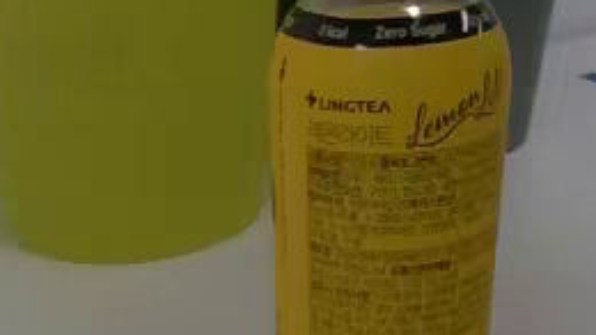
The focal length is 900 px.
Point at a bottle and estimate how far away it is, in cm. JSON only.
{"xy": [388, 226], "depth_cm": 22.9}
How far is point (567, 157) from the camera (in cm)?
56.8
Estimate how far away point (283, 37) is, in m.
0.231
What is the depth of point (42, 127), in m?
0.448
